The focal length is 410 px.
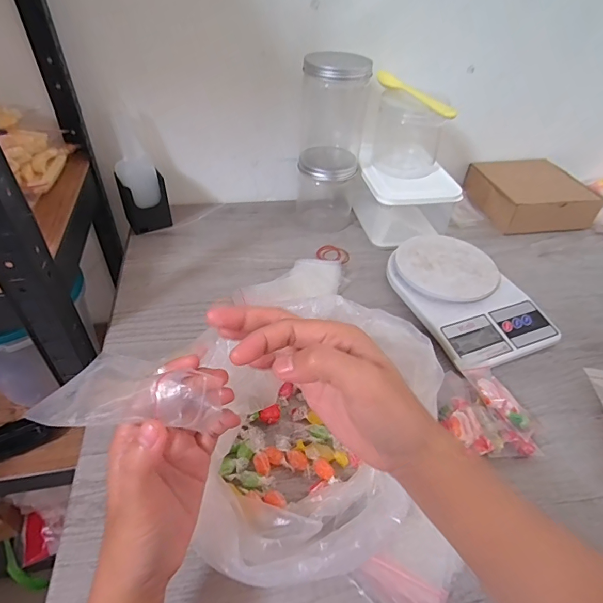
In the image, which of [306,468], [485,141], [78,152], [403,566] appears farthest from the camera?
[485,141]

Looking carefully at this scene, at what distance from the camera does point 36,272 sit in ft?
1.273

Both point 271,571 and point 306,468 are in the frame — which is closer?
point 271,571

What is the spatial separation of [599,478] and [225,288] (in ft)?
1.463

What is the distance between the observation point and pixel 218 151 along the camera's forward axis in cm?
66.4

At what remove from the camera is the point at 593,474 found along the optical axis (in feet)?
1.223

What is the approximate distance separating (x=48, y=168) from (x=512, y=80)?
86.4cm

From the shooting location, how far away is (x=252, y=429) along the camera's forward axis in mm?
378

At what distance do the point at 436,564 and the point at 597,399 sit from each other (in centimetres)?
26.1

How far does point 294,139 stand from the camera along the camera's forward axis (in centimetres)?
65.2

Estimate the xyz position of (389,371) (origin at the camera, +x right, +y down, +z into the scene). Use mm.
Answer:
(44, 35, 205)

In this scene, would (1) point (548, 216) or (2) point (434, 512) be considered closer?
(2) point (434, 512)

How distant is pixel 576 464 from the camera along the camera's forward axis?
1.239 feet

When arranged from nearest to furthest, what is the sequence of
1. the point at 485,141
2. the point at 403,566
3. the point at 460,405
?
the point at 403,566 → the point at 460,405 → the point at 485,141

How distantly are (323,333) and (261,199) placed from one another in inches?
21.31

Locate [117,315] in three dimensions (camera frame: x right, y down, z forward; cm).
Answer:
(-22.5, 1.7, 50.1)

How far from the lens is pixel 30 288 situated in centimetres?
39.3

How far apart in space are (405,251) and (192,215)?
0.352 metres

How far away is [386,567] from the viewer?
30.3 centimetres

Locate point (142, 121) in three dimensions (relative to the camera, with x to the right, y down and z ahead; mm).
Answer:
(-237, -269, 609)

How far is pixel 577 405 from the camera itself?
0.430 m

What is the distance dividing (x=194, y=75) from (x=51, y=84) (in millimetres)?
187

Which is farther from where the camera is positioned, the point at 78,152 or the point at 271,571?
the point at 78,152
